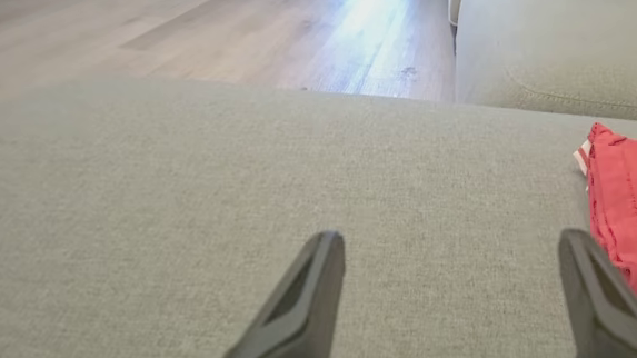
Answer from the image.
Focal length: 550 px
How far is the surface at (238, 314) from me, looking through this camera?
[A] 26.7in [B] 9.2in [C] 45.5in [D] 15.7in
[B]
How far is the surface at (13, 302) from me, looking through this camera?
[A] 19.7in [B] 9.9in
[B]
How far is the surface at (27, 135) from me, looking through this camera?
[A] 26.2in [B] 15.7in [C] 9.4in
[B]
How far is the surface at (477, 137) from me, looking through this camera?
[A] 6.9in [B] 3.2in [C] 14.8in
[C]
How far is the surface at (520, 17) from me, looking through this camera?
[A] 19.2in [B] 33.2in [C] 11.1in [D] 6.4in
[B]
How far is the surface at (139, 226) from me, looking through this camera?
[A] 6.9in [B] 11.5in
[B]
